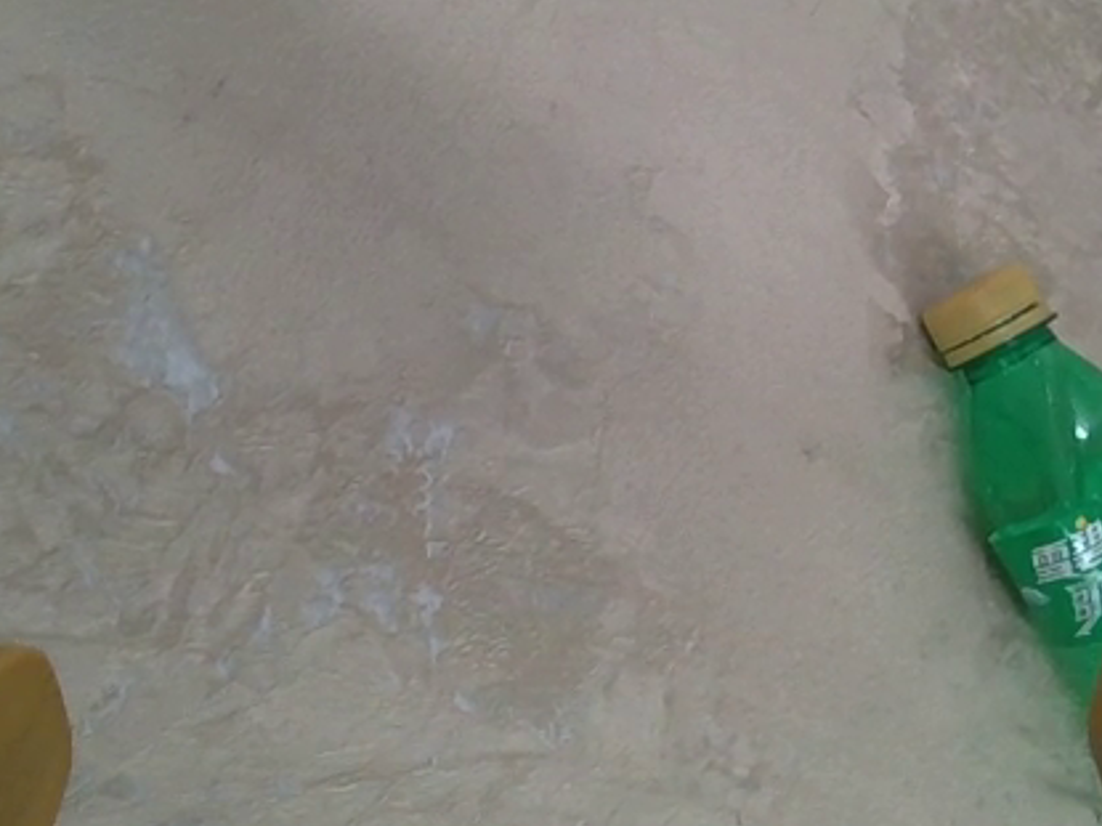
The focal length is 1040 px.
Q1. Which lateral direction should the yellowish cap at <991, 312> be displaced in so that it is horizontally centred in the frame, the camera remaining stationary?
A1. left

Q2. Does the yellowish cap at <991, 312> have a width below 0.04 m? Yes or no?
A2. yes

